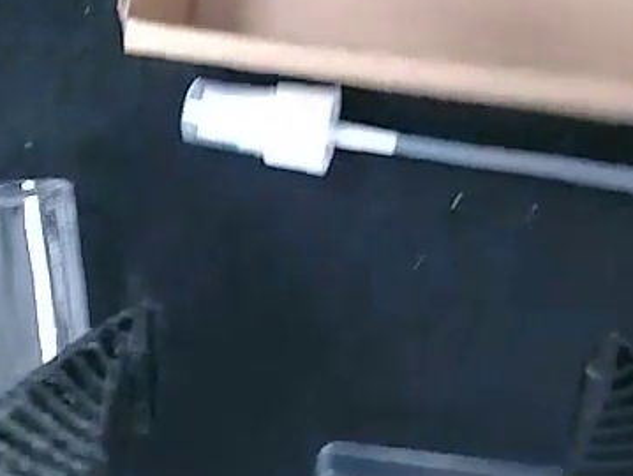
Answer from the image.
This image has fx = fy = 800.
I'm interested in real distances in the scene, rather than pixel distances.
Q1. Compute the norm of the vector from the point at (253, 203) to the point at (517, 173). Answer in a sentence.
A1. The distance of the point at (253, 203) from the point at (517, 173) is about 7.7 centimeters.

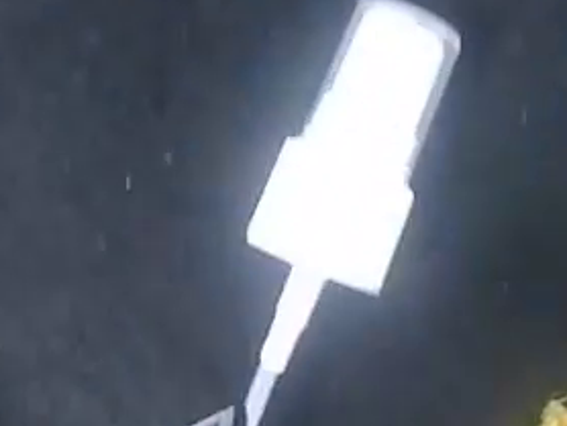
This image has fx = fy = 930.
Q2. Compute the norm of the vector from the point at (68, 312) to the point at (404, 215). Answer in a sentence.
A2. The distance of the point at (68, 312) from the point at (404, 215) is about 6.8 centimeters.

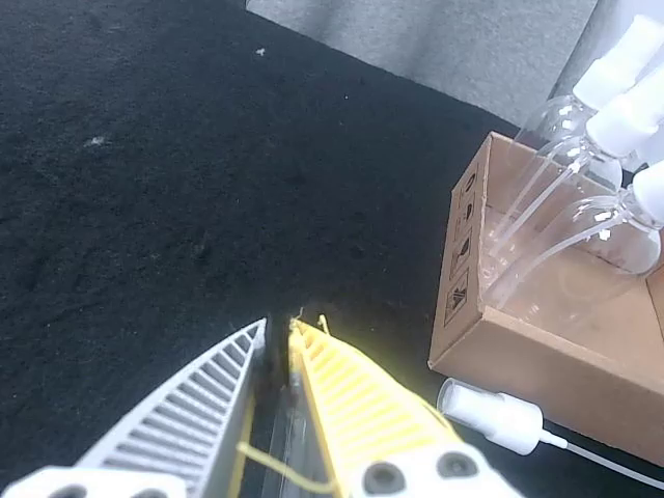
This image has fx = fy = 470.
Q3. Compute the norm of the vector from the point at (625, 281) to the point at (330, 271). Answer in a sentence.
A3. The distance of the point at (625, 281) from the point at (330, 271) is about 14.3 centimeters.

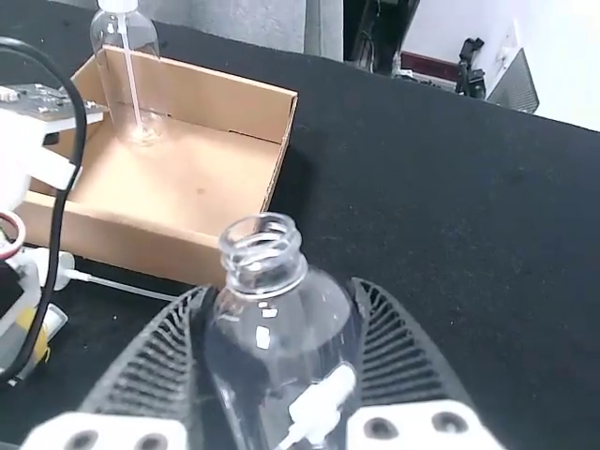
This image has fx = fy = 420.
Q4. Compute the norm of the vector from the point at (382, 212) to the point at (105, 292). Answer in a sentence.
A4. The distance of the point at (382, 212) from the point at (105, 292) is about 19.6 centimeters.

